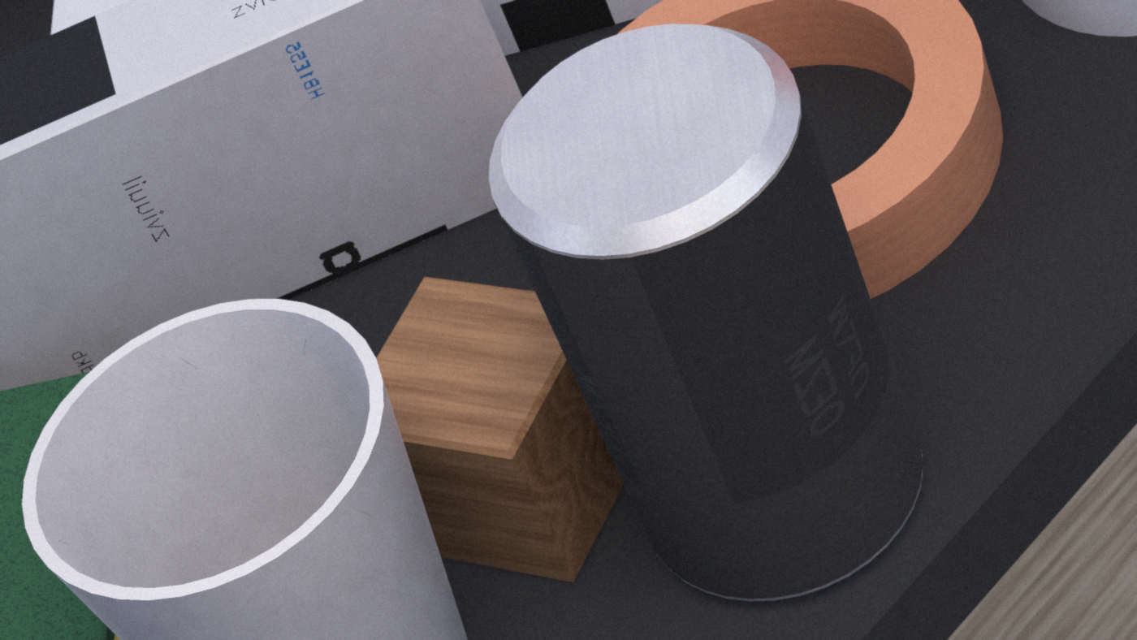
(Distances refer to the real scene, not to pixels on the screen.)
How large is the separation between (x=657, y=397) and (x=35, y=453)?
0.437 feet

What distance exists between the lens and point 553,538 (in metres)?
0.662

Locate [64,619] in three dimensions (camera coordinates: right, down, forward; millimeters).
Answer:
(-118, 70, 681)

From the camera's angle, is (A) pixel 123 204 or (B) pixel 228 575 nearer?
(B) pixel 228 575

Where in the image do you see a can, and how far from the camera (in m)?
[711, 307], 0.581 m

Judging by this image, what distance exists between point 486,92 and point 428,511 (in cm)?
12.3

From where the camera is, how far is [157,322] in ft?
2.502

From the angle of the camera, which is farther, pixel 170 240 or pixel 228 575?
pixel 170 240

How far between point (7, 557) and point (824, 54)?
0.248 metres

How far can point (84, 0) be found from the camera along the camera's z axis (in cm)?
83.2

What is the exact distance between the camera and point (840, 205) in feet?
2.285

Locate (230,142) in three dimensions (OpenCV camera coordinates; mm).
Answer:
(-85, -45, 732)

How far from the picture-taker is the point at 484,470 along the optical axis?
2.134ft

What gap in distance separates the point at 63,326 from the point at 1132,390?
0.898ft

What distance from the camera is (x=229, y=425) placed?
2.128 ft

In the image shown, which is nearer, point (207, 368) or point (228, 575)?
point (228, 575)

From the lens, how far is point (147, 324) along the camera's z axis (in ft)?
2.501

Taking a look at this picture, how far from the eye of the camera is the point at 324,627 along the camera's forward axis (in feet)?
1.961
